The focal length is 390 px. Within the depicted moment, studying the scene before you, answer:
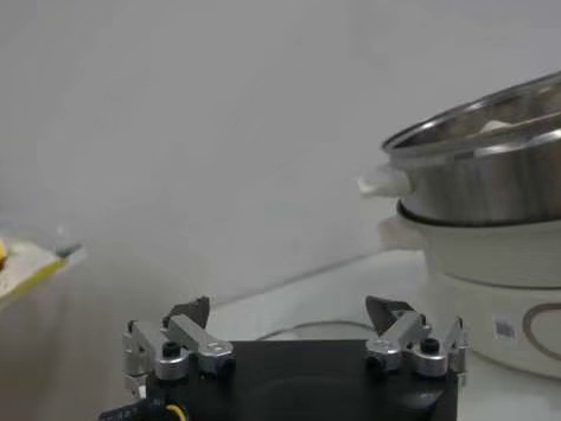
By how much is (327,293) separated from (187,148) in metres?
0.351

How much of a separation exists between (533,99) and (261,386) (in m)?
0.488

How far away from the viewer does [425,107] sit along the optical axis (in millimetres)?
676

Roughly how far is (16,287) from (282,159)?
444 millimetres

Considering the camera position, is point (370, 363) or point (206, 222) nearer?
point (370, 363)

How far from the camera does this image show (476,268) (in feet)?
1.106

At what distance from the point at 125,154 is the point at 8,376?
563 millimetres

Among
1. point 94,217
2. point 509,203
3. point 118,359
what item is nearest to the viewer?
point 509,203

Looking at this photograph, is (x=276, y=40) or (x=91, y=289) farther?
(x=91, y=289)

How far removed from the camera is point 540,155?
0.268m

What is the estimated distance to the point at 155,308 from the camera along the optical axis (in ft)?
2.520

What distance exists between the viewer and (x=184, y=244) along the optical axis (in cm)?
73.7

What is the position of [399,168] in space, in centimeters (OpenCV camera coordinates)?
(11.3, -3.9, 37.5)

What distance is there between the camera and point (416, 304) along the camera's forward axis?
519 millimetres

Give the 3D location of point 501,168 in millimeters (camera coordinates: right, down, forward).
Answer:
(159, -30, 285)

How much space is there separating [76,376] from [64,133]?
507 millimetres

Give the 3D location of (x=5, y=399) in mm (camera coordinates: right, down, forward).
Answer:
(-604, 413, 825)

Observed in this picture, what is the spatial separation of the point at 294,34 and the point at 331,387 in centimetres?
62.3

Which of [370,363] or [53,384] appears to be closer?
[370,363]

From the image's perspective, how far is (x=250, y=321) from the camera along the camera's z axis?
2.101ft

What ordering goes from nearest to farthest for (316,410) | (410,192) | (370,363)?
1. (316,410)
2. (370,363)
3. (410,192)

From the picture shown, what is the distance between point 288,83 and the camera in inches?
26.37

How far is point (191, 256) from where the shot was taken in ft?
2.435
